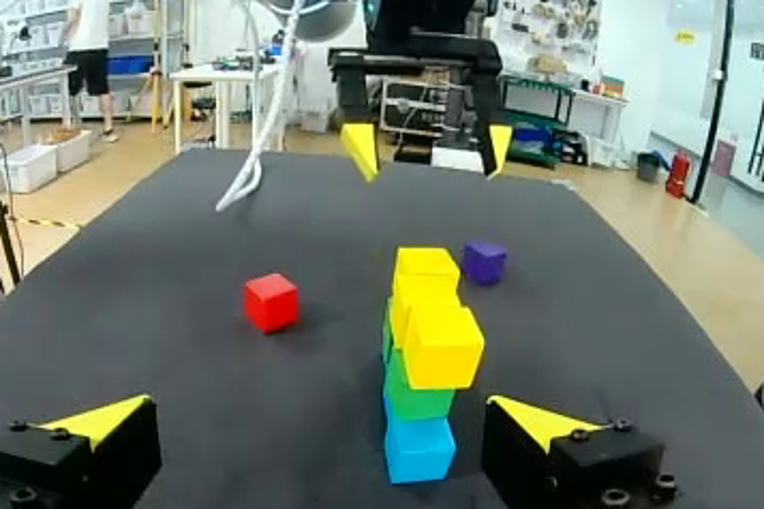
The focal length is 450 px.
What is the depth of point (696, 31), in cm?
315.4
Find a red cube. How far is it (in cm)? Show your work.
Position in the image: (268, 298)
Edges: (263, 276), (281, 329)
Span in the image = sqrt((281 - 263)**2 + (329 - 276)**2) = 56 px
Physical span ~ 4.2 cm
Distance from the camera = focal length * physical span / span in the image = 450 * 4.2 / 56 = 33.8 cm
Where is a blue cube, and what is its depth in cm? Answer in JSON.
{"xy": [420, 448], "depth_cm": 21.1}
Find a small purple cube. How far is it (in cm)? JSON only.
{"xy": [482, 261], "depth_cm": 40.6}
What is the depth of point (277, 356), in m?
0.31
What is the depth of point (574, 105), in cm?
408.5
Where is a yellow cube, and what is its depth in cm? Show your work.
Position in the image: (444, 341)
Edges: (442, 306), (442, 388)
Span in the image = 388 - 306 = 82 px
Physical span ~ 3.9 cm
Distance from the camera = focal length * physical span / span in the image = 450 * 3.9 / 82 = 21.4 cm
